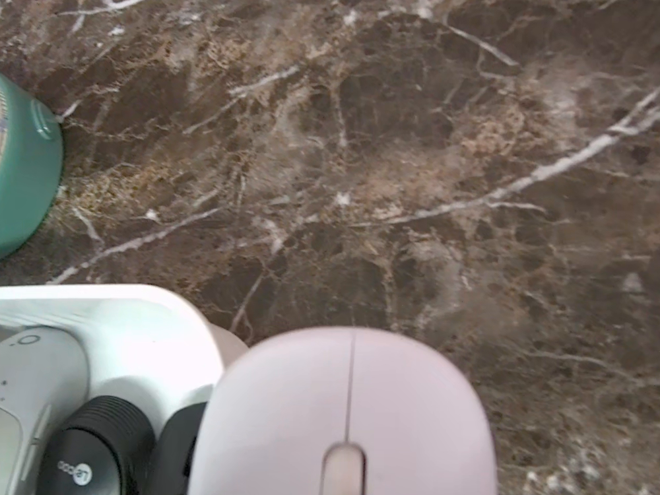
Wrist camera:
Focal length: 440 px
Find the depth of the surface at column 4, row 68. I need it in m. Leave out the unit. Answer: 0.365
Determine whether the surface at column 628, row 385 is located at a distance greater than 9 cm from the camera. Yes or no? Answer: yes
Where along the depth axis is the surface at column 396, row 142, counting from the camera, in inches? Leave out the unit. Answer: 9.6
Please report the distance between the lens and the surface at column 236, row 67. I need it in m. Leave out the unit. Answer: 0.290
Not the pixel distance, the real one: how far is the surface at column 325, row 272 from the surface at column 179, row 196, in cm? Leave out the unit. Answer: 10.9
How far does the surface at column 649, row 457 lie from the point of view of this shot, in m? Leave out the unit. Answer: 0.174
